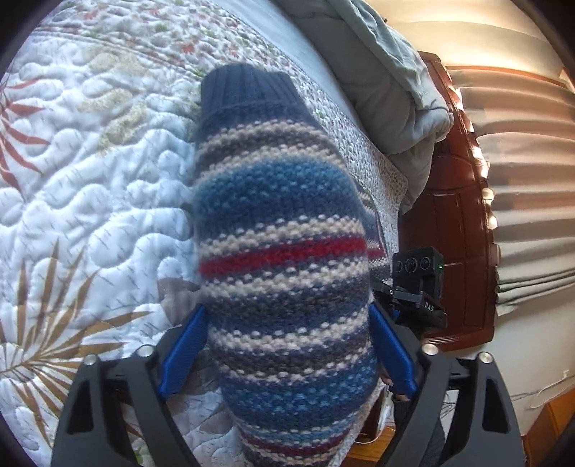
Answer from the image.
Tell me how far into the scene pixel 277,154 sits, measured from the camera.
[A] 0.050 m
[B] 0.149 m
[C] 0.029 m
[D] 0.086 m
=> D
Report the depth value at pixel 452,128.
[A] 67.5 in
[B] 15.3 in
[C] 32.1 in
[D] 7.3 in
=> C
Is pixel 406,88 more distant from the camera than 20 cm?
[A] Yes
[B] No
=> A
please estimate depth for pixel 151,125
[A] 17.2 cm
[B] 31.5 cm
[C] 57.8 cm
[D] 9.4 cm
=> D
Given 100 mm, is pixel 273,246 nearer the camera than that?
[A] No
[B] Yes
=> B
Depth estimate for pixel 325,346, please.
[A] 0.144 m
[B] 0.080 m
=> B
